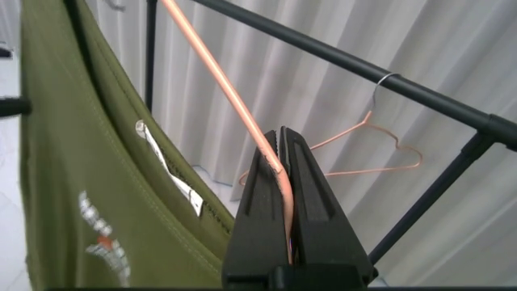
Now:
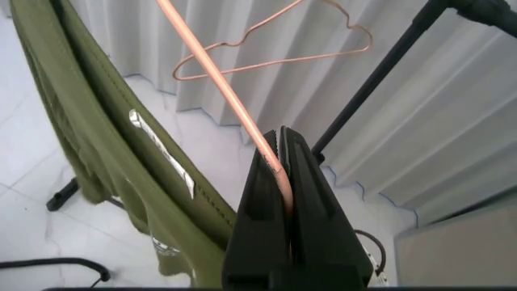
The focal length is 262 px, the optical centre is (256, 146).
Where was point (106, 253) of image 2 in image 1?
out of view
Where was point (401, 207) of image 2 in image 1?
out of view
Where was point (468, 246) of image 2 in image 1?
out of view
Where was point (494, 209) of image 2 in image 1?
out of view
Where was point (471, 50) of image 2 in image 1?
out of view
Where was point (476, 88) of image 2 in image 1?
out of view
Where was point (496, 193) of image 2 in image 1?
out of view
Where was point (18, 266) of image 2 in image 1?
out of view
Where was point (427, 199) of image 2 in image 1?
out of view
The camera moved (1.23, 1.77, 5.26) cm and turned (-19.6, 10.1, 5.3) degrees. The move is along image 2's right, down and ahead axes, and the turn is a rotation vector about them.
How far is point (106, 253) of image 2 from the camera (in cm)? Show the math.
Match in image 1: out of view, so can't triangulate
Depth by eye ≈ 96.9 cm
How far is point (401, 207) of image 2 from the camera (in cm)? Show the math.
Match in image 1: out of view, so can't triangulate
Depth by eye ≈ 160.2 cm
